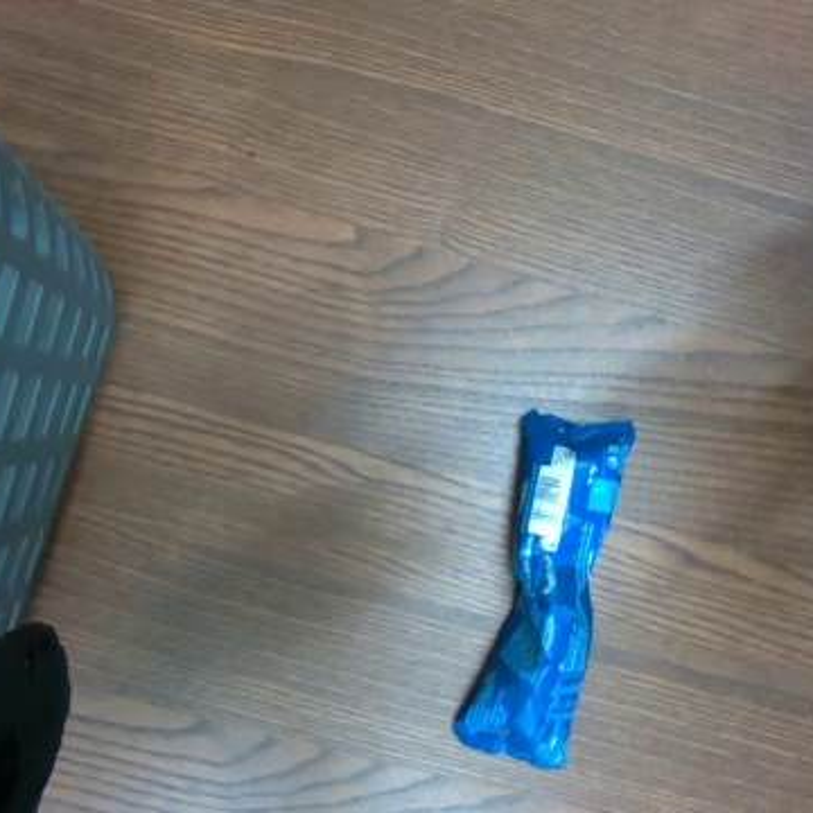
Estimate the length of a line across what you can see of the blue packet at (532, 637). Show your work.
Actual size ≈ 18.0 cm
Edge pixels: (508, 755), (578, 426)
Size in pixels = √((578 − 508)² + (755 − 426)²) = 336 px
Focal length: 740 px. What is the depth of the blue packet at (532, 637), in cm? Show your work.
Distance from the camera = focal length × actual size ÷ size in pixels = 740 × 18.0 ÷ 336 = 39.6 cm
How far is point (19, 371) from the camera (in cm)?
27.3
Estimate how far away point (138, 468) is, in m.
0.400
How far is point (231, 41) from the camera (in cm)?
41.6
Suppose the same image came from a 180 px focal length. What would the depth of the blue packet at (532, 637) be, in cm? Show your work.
Distance from the camera = focal length × actual size ÷ size in pixels = 180 × 18.0 ÷ 336 = 9.6 cm
